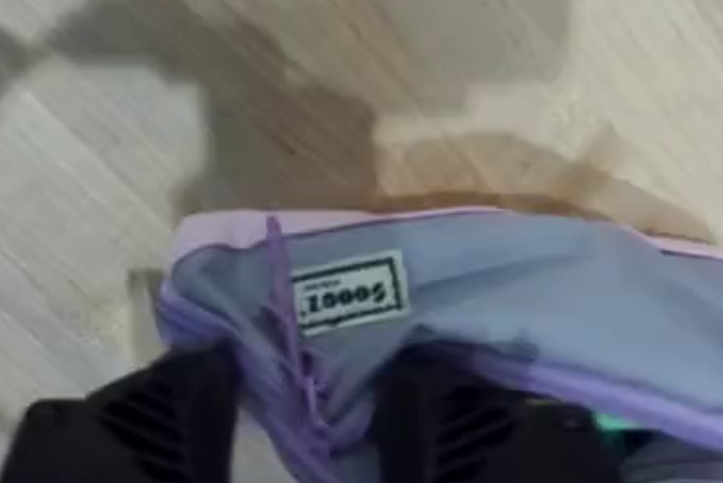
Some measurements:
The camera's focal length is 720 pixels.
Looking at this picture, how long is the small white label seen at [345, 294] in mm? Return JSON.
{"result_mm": 33}
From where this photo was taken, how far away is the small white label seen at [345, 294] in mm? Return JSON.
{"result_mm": 213}
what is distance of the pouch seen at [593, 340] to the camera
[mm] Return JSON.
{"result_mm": 197}
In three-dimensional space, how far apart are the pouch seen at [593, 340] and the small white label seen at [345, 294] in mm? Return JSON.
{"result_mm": 70}
